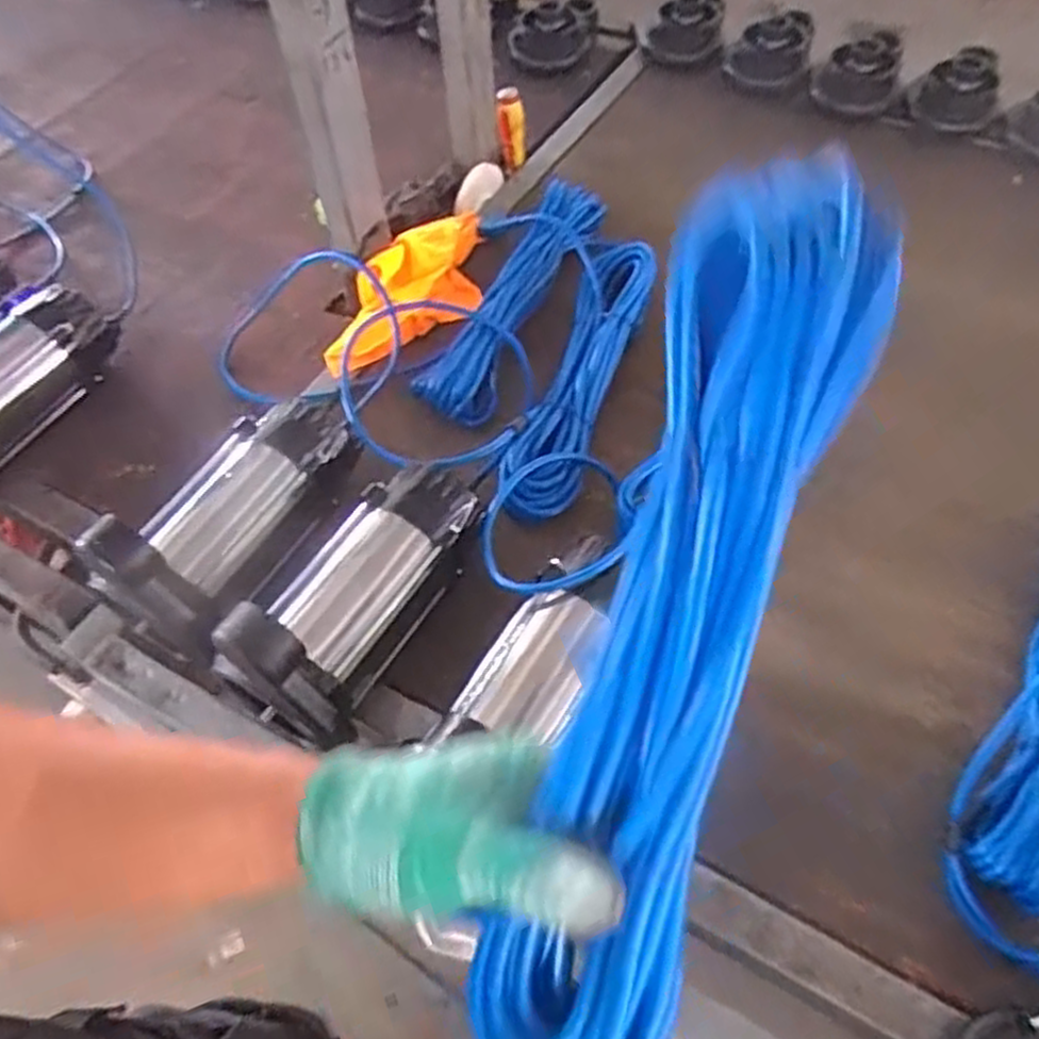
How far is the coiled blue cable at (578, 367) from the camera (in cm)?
80.0
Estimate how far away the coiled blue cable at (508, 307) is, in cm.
85.9
